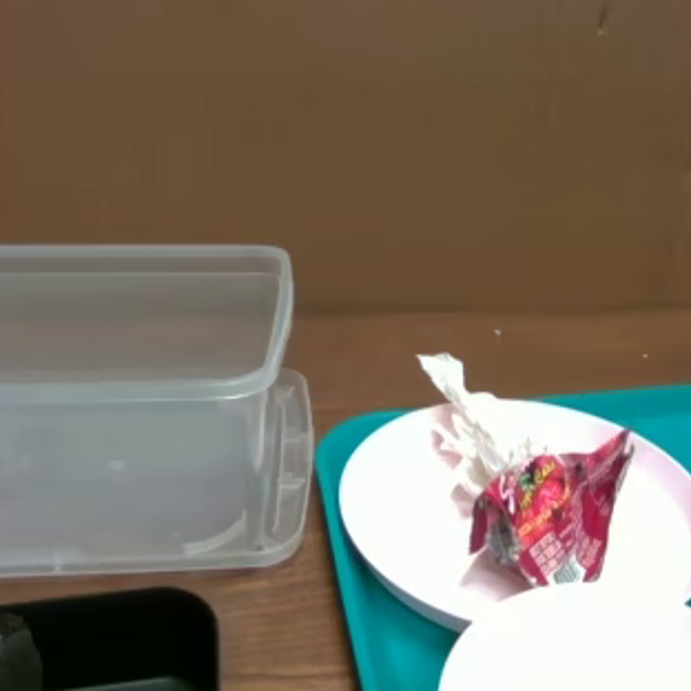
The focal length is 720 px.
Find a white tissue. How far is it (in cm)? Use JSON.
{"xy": [483, 441], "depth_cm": 40.2}
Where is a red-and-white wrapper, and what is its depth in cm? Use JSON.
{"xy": [543, 510], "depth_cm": 32.8}
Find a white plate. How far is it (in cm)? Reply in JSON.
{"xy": [406, 512], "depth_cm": 37.4}
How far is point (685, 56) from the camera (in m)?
0.535
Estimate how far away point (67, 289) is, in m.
0.438
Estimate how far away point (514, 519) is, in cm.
31.5
